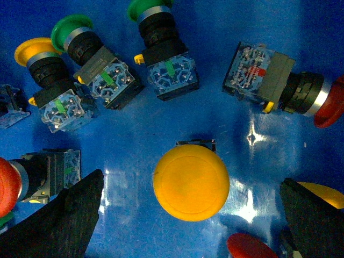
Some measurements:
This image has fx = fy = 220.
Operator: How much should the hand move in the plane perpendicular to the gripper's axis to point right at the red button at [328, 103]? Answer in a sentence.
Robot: Go 8.6 cm right and 2.0 cm up.
